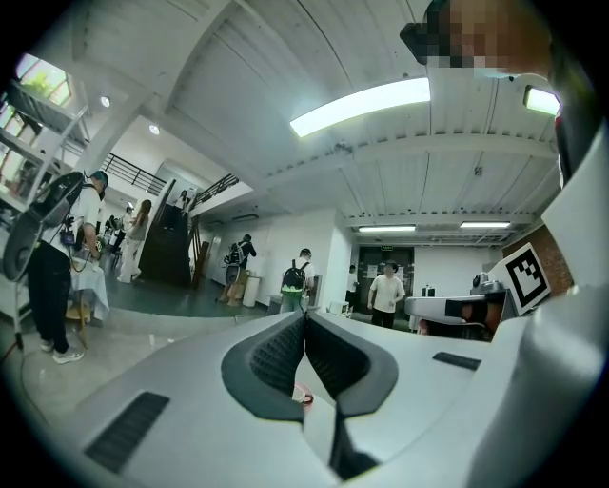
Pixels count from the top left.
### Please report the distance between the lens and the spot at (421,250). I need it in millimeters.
Roughly 4419 millimeters from the viewpoint.

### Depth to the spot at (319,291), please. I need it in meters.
The camera is 2.857 meters from the spot at (319,291).

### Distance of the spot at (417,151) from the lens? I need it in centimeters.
The camera is 135.2 centimeters from the spot at (417,151).

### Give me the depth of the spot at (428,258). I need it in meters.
Its depth is about 4.193 meters.

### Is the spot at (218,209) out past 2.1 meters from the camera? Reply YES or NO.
YES.

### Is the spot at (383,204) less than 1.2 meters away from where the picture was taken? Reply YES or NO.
NO.

